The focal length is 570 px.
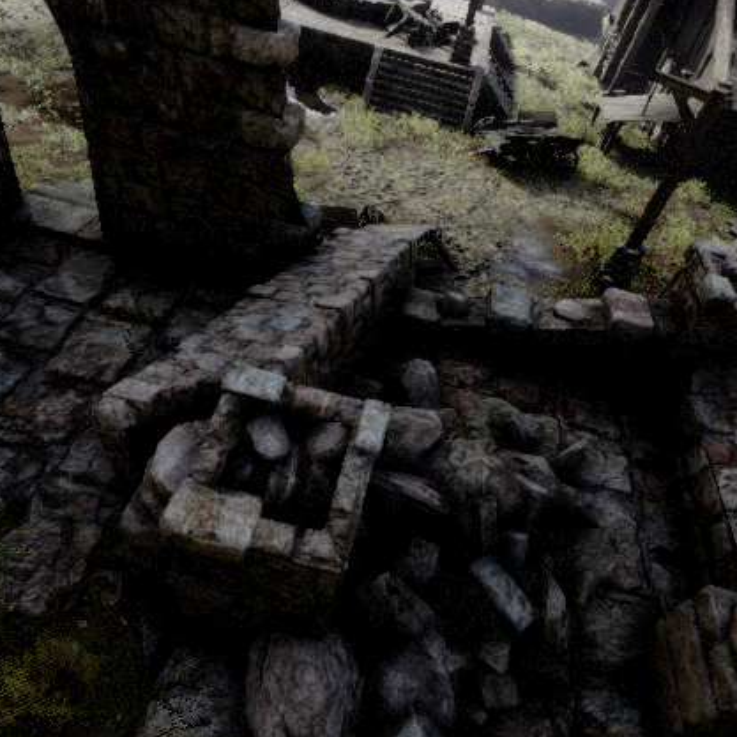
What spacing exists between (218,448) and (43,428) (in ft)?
10.5

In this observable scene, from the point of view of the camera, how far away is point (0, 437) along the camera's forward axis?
245 inches

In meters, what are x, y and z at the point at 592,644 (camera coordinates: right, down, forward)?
(2.27, 2.77, 5.69)

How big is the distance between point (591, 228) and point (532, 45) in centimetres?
2144

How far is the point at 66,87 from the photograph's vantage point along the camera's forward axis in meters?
16.8

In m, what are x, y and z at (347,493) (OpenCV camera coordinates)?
(-0.15, 0.92, 4.18)

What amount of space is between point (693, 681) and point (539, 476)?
7.77 feet

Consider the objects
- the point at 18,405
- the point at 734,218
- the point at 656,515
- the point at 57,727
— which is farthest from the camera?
the point at 734,218

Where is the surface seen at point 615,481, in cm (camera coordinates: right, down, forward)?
(320, 145, 723)

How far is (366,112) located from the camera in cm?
1951

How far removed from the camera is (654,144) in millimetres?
22326

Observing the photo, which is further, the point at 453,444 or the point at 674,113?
the point at 674,113

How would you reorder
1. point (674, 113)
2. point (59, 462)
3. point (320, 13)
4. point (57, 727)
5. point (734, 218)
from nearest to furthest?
point (57, 727) → point (59, 462) → point (734, 218) → point (674, 113) → point (320, 13)

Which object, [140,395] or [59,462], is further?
[59,462]

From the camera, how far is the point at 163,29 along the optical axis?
651cm

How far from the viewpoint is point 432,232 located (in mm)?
12879

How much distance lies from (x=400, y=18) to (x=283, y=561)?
24.3 metres

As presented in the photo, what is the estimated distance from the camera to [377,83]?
1988 cm

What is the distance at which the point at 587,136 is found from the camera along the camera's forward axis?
69.4 feet

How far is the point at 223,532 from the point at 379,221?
1104 cm

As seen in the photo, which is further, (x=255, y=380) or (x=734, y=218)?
(x=734, y=218)

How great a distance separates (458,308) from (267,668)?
552 cm

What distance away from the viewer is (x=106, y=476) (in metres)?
6.10
